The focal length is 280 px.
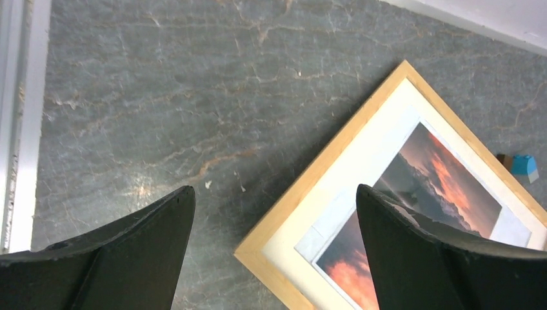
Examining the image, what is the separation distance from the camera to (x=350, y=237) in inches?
16.43

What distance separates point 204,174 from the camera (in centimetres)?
36.4

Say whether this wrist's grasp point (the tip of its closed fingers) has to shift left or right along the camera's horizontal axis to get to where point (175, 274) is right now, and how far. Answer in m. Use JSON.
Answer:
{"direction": "left", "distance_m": 0.043}

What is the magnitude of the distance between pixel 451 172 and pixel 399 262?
1.573ft

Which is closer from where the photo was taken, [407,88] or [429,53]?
[407,88]

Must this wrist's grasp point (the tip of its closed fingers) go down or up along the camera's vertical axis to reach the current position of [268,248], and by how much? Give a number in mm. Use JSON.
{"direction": "down", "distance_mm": 104}

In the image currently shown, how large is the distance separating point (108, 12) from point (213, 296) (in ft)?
1.233

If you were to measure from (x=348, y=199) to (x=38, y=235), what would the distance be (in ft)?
1.273

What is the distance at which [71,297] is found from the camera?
0.061 meters

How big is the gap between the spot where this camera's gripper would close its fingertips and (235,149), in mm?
238

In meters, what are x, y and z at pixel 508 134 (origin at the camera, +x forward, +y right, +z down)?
(0.590, 0.493, -0.047)

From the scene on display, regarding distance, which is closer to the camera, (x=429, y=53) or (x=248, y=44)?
(x=248, y=44)

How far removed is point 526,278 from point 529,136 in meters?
0.770

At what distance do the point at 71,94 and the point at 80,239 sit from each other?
304mm

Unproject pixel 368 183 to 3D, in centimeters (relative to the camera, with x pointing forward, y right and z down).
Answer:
(43.6, 14.2, 4.3)

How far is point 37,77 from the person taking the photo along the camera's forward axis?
30.1 cm

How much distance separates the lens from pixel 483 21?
21.69 inches

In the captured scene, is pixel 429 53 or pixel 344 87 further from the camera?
pixel 429 53

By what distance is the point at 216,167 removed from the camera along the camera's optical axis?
1.214ft

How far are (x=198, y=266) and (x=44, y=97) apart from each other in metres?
0.264

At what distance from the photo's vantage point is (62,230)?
1.014ft

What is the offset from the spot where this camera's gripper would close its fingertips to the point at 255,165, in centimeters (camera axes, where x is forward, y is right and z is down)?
(24.0, -2.9, -0.6)

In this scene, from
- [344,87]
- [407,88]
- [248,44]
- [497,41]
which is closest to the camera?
[248,44]

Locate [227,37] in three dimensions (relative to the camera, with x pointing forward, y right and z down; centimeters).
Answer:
(37.4, -6.8, -16.0)

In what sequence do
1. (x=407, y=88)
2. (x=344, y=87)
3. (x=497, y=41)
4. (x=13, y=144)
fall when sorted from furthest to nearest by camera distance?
(x=497, y=41)
(x=407, y=88)
(x=344, y=87)
(x=13, y=144)

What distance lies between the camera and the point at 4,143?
0.292 meters

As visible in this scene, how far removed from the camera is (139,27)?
33.6 centimetres
